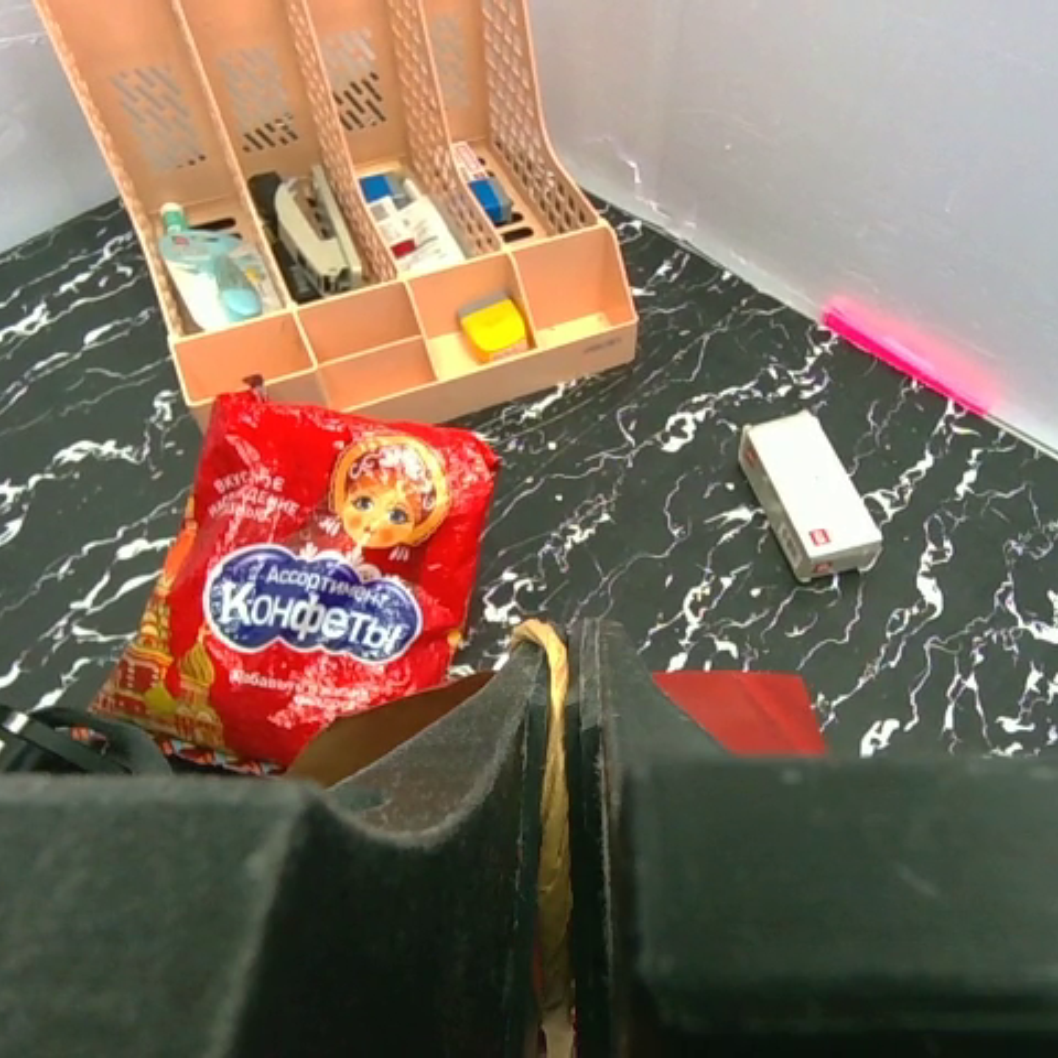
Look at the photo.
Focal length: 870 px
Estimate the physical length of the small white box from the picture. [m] 0.120 m.
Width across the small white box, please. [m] 0.060 m.
